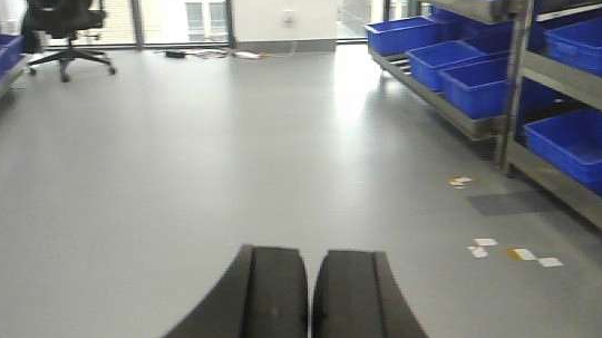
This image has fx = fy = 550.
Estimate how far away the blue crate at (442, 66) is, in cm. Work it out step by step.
True size ~ 39.8 cm
Edge pixels: (412, 74), (485, 55)
Size in pixels = sqrt((485 - 412)**2 + (74 - 55)**2) = 75 px
Depth = focal length * true size / size in pixels = 550 * 39.8 / 75 = 291.9 cm
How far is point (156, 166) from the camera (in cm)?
252.1
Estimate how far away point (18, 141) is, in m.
2.827
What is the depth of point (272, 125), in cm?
305.3
